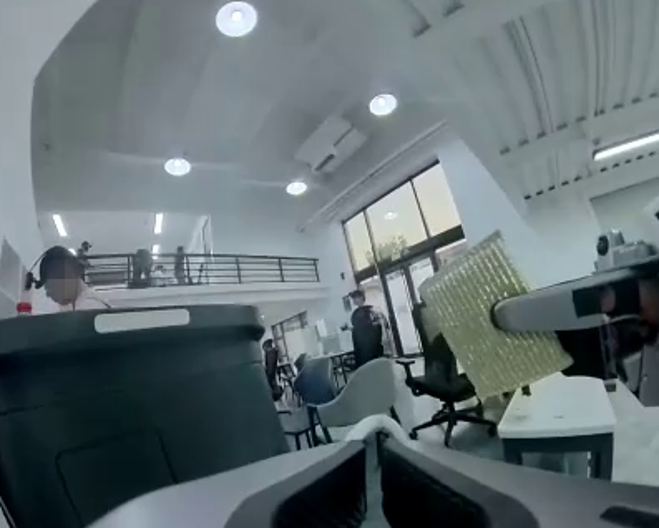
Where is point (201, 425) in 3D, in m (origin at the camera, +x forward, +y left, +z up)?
(0.333, 0.215, -0.243)

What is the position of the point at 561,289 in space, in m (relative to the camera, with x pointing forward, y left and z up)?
(0.123, -0.151, -0.009)

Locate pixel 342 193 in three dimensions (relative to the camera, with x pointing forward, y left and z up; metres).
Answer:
(6.706, -0.321, 1.865)

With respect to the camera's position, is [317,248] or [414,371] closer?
[414,371]

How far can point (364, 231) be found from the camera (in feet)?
24.015

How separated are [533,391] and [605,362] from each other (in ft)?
3.625

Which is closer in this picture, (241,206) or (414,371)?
(414,371)

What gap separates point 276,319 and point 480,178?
579.5 centimetres

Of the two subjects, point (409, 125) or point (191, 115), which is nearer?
point (191, 115)

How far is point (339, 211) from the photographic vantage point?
24.197 ft

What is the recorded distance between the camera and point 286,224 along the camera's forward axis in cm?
745.5

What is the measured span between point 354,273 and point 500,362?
23.800 ft

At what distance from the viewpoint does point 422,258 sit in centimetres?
595.2

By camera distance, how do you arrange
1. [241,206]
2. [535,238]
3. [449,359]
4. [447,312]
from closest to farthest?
1. [447,312]
2. [449,359]
3. [535,238]
4. [241,206]

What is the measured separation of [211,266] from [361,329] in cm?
517.5

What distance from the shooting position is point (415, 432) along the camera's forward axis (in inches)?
65.96

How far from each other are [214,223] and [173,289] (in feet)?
6.332

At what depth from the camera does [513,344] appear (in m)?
0.152

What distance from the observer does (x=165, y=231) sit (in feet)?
18.641

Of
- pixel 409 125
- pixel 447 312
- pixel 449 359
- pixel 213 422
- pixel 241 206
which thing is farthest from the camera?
pixel 241 206

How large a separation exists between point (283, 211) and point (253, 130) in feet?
8.848

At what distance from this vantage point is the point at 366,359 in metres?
1.830

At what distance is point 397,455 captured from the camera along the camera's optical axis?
0.079 metres
